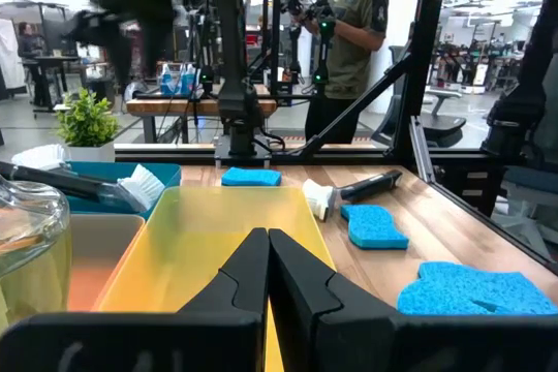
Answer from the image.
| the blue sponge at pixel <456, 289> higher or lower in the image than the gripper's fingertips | lower |
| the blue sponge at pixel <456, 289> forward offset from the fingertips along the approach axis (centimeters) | 20.0 |
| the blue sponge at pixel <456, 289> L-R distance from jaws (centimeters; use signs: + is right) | 21.8 |
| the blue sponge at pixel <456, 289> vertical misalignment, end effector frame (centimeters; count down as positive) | 16.7 |
